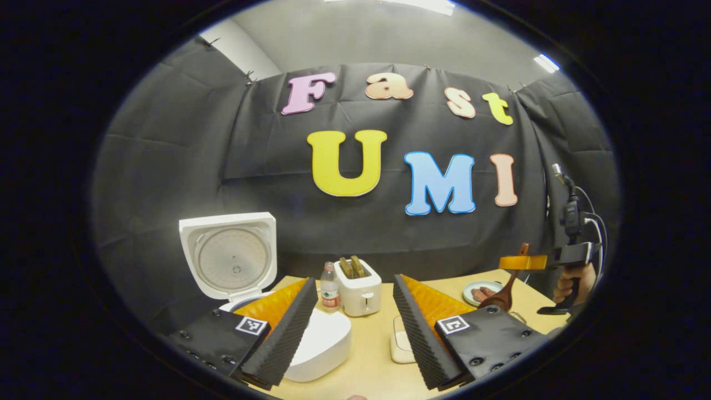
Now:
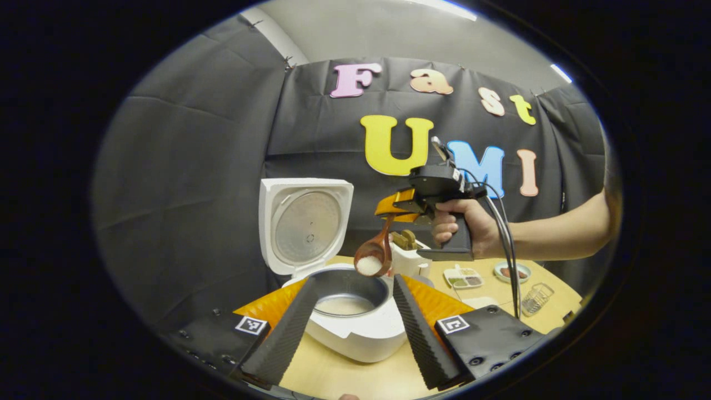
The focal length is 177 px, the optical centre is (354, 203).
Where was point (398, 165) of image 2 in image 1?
[347, 185]
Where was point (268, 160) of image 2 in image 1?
[224, 184]
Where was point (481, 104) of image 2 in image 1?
[447, 107]
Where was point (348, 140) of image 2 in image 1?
[296, 160]
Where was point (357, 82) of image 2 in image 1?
[309, 95]
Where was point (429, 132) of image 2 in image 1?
[382, 145]
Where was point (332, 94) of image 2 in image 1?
[283, 111]
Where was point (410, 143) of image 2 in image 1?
[361, 159]
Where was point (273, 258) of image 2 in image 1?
[205, 286]
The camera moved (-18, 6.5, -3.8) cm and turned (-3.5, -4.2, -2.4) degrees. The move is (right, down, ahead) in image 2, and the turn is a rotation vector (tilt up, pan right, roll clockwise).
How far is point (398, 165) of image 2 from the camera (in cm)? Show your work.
Same point in image 1: (347, 185)
Lens distortion: too large to triangulate
Depth by eye: about 81.9 cm
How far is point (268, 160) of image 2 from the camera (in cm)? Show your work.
Same point in image 1: (224, 184)
Lens distortion: too large to triangulate
Depth by eye: about 87.6 cm
